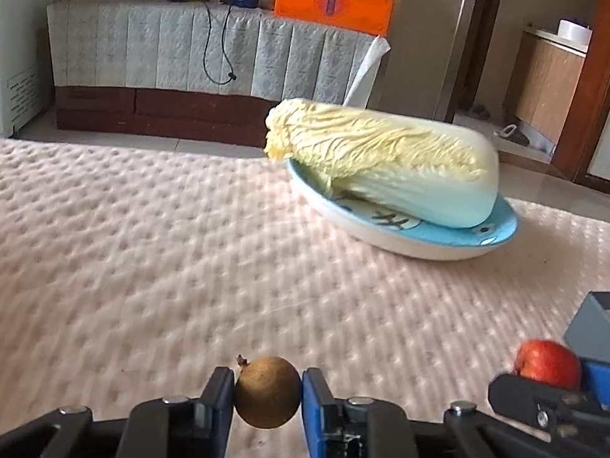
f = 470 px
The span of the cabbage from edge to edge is 3 inches.
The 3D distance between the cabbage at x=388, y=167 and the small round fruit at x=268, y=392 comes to 10 inches.
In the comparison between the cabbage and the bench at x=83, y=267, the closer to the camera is the bench.
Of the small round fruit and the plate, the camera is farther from the plate.
